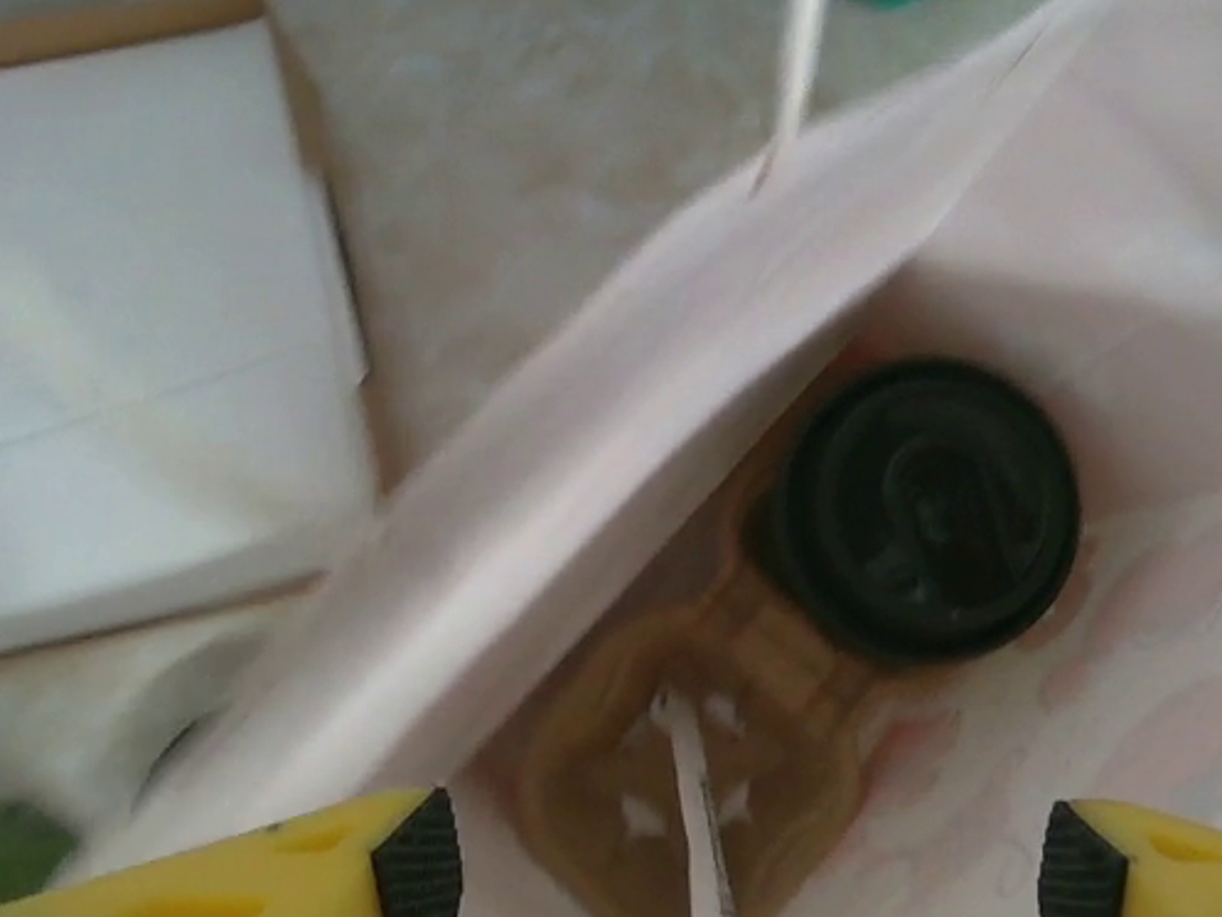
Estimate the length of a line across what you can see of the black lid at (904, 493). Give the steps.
Actual size ~ 8.0 cm
Opposite edges: (821, 410), (1031, 620)
Size in the image = sqrt((1031 - 821)**2 + (620 - 410)**2) = 297 px
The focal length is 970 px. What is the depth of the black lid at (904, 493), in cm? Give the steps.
Depth = focal length * actual size / size in the image = 970 * 8.0 / 297 = 26.1 cm
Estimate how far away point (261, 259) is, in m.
0.340
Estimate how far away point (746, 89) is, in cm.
41.0
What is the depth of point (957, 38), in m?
0.426
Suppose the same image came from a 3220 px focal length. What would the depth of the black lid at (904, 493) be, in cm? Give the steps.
Depth = focal length * actual size / size in the image = 3220 * 8.0 / 297 = 86.7 cm
